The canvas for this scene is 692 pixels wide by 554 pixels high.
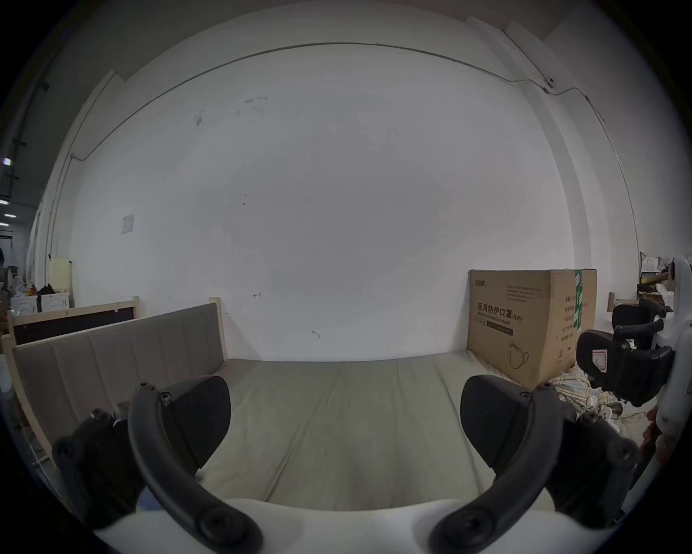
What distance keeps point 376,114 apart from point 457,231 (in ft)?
3.05

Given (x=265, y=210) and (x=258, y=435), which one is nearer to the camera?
(x=258, y=435)

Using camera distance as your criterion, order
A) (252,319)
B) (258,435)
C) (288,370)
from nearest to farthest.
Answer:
(258,435)
(288,370)
(252,319)

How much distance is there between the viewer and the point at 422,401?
2.120ft

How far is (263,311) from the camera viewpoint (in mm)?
1098

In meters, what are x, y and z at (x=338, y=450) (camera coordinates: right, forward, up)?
(-0.020, 0.439, -0.479)

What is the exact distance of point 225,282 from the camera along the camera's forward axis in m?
1.09

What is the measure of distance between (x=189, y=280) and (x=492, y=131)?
2471 millimetres

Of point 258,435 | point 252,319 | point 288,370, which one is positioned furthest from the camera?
point 252,319

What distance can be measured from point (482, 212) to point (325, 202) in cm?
98.8

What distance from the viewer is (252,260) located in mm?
1092

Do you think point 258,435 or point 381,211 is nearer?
point 258,435

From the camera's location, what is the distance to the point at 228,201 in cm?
108.2

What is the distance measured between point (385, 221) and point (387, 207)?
0.09 m

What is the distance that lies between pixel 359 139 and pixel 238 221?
2.919 feet

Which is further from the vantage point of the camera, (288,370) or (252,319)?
(252,319)

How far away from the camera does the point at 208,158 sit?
1072mm

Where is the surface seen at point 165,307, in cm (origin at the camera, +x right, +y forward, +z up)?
(-130.0, 109.3, -21.5)

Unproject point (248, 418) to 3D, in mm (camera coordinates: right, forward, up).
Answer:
(-338, 548, -488)

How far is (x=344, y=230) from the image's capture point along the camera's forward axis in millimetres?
1092

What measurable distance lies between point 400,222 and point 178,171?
165.1cm

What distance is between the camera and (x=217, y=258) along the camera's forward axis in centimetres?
108.9

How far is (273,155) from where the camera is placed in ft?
3.54
